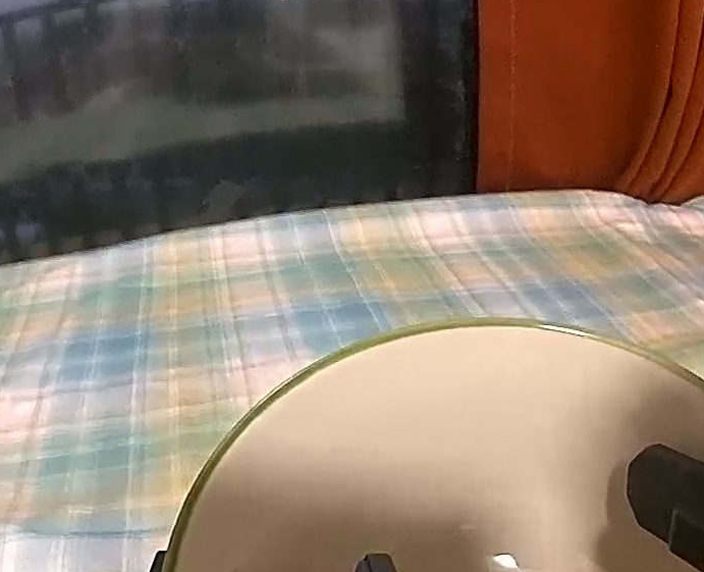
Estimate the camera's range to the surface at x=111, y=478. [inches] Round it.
about 12 inches

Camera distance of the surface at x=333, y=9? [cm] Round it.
about 69 centimeters

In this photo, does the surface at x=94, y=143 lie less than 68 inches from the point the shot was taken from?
yes

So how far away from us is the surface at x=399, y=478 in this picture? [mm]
about 134 millimeters

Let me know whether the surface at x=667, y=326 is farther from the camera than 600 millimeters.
no

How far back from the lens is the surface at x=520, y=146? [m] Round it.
about 0.65 meters

